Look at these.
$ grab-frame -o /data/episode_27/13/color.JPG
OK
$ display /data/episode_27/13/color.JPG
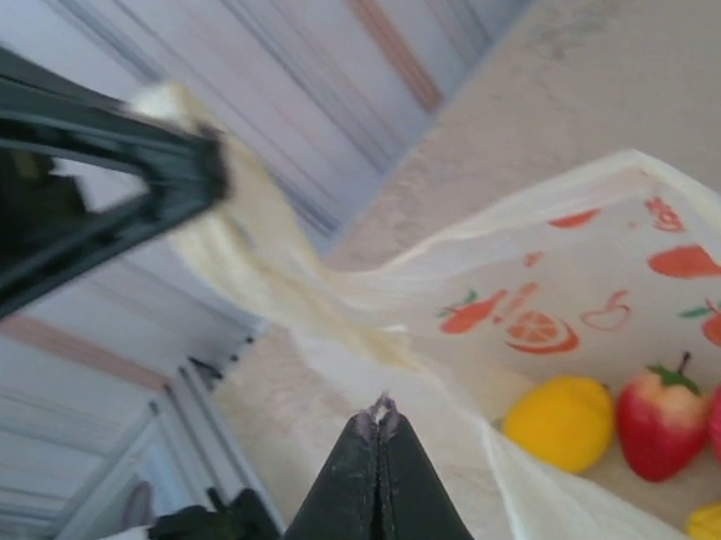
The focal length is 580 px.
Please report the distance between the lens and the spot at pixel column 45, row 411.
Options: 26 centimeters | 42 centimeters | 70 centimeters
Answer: 70 centimeters
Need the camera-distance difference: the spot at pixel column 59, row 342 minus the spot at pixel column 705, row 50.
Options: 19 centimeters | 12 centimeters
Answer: 12 centimeters
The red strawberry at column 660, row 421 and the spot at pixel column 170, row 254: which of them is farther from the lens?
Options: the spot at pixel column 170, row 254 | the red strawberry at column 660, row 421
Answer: the spot at pixel column 170, row 254
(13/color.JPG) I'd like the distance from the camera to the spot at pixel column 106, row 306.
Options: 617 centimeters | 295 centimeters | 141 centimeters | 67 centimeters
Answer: 67 centimeters
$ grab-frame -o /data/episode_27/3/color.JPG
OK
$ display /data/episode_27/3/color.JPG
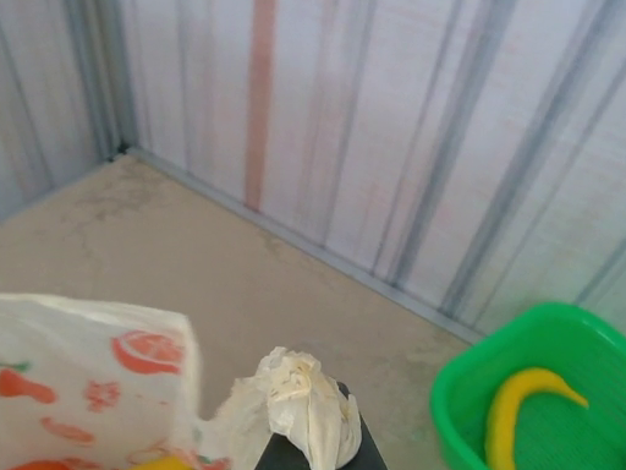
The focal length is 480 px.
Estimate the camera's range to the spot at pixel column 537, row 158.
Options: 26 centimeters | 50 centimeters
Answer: 50 centimeters
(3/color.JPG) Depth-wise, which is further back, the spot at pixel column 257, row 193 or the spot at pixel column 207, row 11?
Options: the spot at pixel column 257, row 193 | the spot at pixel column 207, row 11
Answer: the spot at pixel column 257, row 193
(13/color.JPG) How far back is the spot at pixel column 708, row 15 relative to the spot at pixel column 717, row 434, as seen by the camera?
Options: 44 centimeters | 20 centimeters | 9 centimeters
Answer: 20 centimeters
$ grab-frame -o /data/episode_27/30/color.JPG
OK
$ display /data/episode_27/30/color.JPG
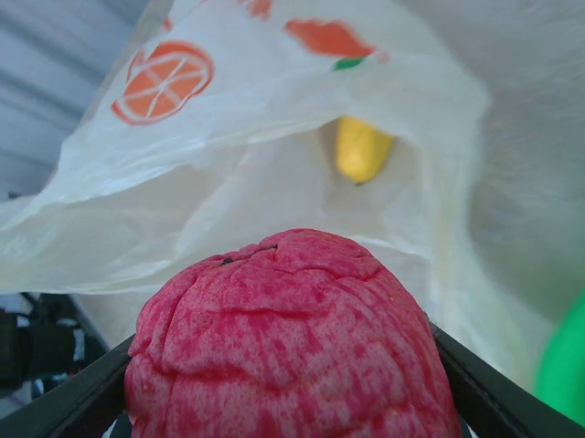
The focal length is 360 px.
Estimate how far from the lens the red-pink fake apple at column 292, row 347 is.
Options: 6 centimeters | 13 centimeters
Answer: 6 centimeters
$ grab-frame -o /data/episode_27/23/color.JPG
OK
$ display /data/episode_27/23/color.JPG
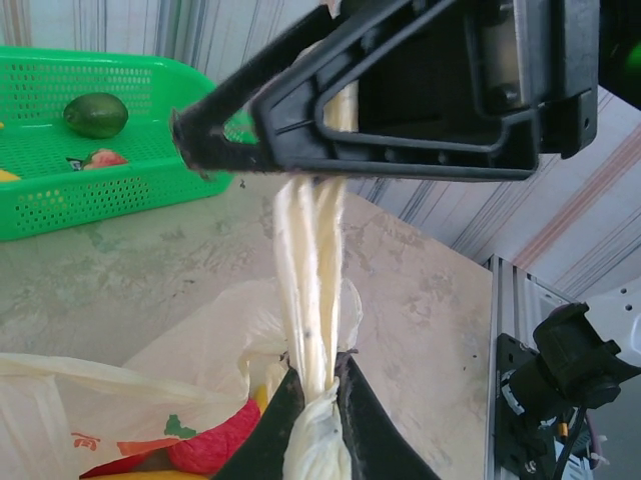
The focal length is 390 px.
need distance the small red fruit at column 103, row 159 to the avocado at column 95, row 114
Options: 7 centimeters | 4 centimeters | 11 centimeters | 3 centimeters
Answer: 11 centimeters
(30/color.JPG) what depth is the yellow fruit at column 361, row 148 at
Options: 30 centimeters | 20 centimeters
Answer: 30 centimeters
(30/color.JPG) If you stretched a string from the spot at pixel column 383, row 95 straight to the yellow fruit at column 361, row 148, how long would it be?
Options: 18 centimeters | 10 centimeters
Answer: 10 centimeters
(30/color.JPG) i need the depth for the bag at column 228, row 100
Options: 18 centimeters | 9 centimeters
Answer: 18 centimeters
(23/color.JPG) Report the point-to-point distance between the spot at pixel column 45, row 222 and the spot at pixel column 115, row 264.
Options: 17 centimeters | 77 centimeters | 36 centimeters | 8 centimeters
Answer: 8 centimeters
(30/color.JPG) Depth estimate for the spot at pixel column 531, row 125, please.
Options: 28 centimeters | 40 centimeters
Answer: 28 centimeters
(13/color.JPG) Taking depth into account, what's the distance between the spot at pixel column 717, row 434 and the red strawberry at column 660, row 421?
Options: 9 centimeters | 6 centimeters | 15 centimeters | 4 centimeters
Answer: 4 centimeters
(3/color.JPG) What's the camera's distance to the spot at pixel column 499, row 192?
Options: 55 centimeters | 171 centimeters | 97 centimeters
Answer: 55 centimeters
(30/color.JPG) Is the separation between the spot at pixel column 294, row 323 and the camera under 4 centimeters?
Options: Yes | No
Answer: No
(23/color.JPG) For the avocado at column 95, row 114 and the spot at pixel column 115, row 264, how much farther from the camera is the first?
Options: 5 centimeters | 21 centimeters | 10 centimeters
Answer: 10 centimeters
